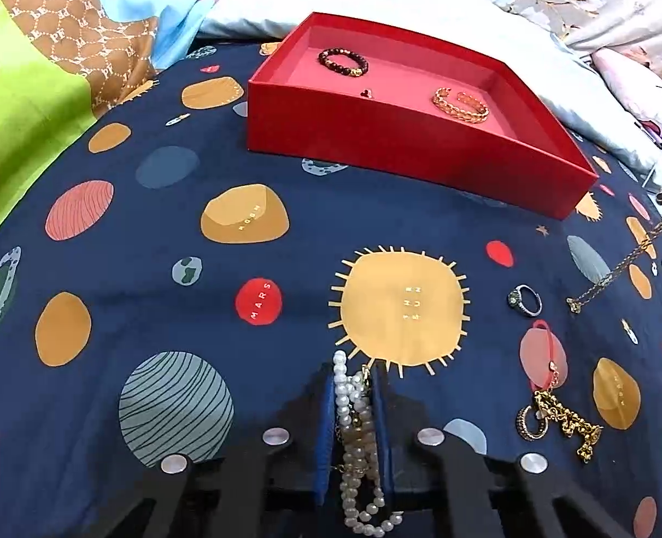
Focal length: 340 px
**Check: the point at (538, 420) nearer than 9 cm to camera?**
No

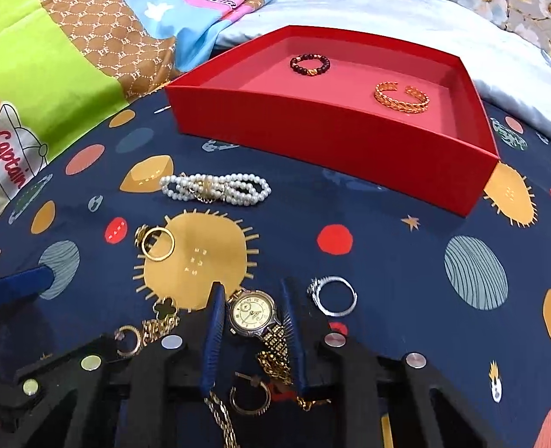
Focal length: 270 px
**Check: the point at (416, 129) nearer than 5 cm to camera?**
No

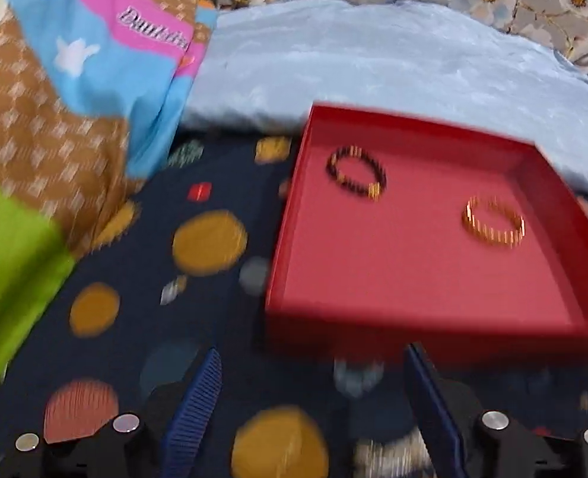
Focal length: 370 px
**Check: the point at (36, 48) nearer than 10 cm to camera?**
No

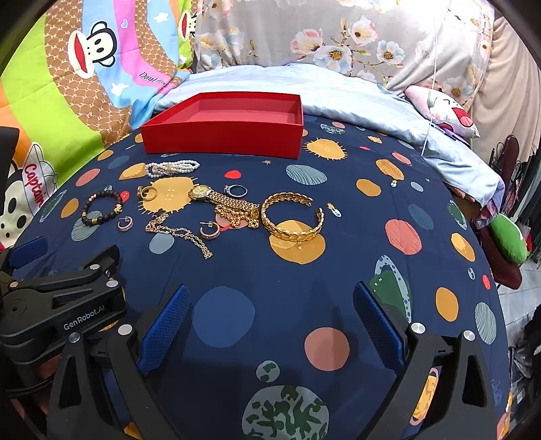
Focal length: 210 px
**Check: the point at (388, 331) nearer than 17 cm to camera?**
Yes

